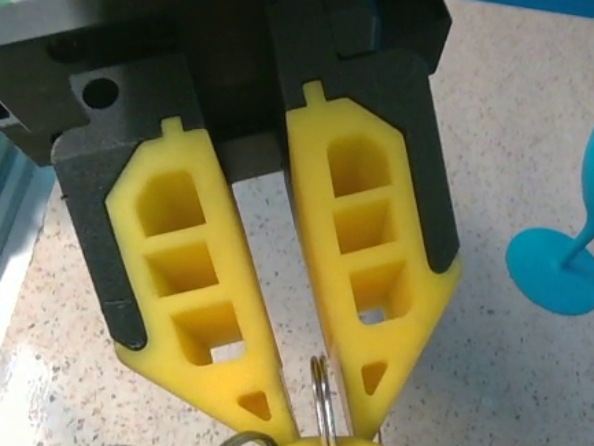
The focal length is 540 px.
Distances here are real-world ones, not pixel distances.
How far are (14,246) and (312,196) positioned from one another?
1.015 feet

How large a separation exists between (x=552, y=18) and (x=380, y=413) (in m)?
0.63

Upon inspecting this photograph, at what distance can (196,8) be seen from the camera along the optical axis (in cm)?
9.7

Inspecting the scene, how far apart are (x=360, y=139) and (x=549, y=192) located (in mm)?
384

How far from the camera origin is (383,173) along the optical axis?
0.10 m

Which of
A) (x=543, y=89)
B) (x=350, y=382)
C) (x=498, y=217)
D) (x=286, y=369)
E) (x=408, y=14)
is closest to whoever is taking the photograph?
(x=350, y=382)

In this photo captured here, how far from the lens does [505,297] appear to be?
35.8cm

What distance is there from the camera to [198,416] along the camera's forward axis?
0.932ft

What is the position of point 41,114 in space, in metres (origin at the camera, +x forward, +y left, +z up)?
(0.107, 0.049, 0.021)

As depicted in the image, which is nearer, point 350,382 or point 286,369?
point 350,382

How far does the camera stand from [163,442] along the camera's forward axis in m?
0.27

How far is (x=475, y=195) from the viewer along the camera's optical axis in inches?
16.30

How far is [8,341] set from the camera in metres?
0.30

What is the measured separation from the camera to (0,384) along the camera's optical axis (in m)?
0.28

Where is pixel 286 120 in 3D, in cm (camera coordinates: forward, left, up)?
(9.9, 0.2, 1.8)

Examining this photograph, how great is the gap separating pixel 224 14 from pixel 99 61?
0.02 meters

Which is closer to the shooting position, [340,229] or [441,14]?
[340,229]
